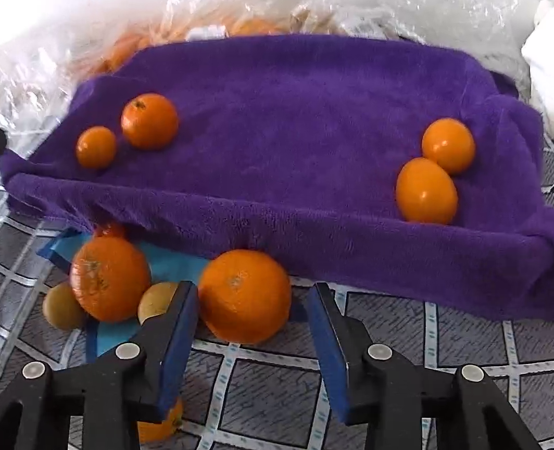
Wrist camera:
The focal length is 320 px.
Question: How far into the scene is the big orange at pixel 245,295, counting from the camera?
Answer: Somewhere near 11.6 cm.

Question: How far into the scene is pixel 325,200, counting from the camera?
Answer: Somewhere near 17.3 cm.

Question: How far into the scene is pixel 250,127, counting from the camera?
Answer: Somewhere near 22.3 cm.

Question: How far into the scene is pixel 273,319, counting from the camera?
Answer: Somewhere near 12.0 cm.

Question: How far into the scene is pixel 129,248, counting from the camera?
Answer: Somewhere near 13.9 cm.

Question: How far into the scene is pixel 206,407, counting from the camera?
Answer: Somewhere near 11.7 cm.

